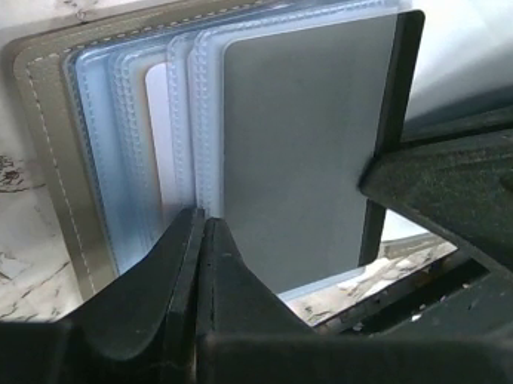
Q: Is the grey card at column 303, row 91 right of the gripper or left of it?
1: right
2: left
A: 1: right
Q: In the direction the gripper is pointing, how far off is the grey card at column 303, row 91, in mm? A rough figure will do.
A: 22 millimeters
